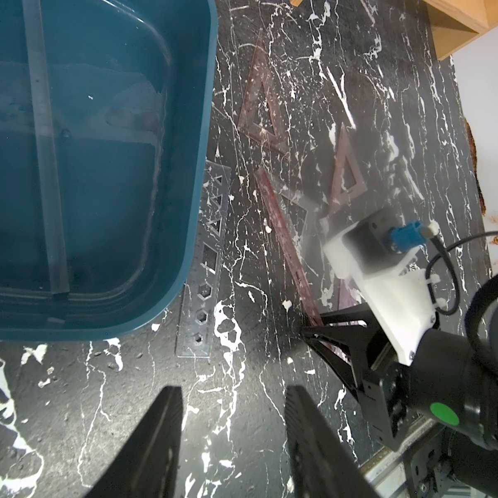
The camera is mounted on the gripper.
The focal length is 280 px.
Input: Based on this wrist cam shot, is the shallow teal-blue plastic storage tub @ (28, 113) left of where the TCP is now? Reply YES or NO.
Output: YES.
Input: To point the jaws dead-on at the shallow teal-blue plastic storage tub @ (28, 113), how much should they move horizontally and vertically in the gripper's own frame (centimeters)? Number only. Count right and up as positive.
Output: [-14.1, 7.7]
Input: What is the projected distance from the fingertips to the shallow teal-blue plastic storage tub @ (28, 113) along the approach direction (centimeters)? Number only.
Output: 14.3
